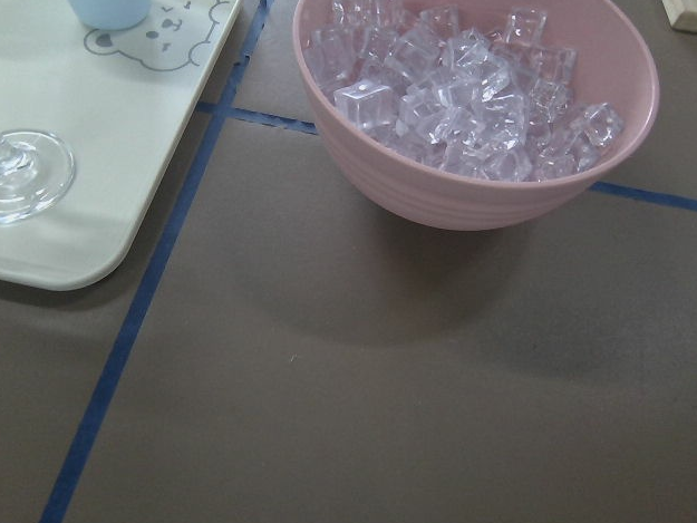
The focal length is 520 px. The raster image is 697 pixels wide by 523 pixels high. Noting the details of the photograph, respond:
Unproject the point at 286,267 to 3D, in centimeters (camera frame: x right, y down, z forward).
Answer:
(-3.7, 0.3, 31.0)

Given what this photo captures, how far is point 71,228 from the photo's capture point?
1.011ft

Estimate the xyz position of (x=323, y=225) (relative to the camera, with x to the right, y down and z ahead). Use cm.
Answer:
(-1.5, -2.2, 32.7)

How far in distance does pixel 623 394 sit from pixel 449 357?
0.10 meters

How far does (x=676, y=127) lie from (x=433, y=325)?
0.27 meters

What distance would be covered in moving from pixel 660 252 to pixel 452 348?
0.16 meters

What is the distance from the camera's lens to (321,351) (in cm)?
28.6

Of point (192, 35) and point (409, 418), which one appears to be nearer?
point (409, 418)

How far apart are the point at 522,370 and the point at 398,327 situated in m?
0.07

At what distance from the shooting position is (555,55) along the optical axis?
1.107 feet

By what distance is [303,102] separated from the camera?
0.38m

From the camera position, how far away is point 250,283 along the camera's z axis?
0.993ft

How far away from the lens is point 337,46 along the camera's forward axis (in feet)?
0.99

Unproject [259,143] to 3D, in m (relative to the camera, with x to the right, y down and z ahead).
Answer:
(-0.061, -0.081, 0.356)

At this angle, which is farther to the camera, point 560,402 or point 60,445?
point 560,402

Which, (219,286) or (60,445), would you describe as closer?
(60,445)

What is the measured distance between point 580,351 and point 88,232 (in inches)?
11.68

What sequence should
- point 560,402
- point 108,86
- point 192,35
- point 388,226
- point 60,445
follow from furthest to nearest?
point 192,35 → point 108,86 → point 388,226 → point 560,402 → point 60,445

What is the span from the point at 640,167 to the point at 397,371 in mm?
246

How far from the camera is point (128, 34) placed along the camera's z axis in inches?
15.56

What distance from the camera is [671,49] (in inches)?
17.79

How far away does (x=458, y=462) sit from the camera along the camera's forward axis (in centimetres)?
26.3

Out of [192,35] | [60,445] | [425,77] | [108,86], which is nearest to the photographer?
[60,445]
